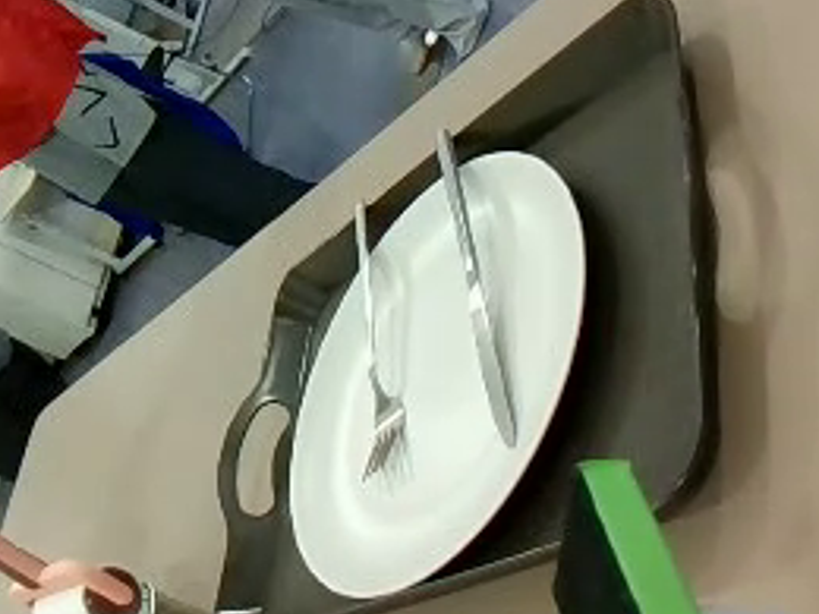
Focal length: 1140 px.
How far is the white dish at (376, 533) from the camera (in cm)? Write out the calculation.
Real size ≈ 25.4 cm
Edges: (331, 590), (544, 164)
Apparent size = √((544 - 331)² + (590 - 164)²) = 476 px
Depth = focal length · real size / apparent size = 1140 · 25.4 / 476 = 60.8 cm
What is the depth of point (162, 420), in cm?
101.0
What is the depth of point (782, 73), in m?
0.488
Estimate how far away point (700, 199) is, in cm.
48.4
